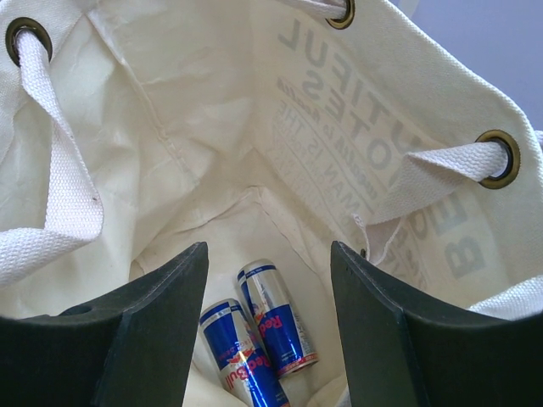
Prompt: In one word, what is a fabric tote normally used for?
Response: Carrying

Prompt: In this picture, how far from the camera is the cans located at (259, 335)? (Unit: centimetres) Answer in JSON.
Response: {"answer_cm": 39.3}

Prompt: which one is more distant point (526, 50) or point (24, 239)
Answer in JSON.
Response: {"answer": "point (526, 50)"}

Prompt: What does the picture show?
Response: A view from between two black gripper fingers into a cream fabric bag with rope-like handles and metal eyelets, with drink cans lying at the bottom.

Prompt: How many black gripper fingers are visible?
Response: Two fingers

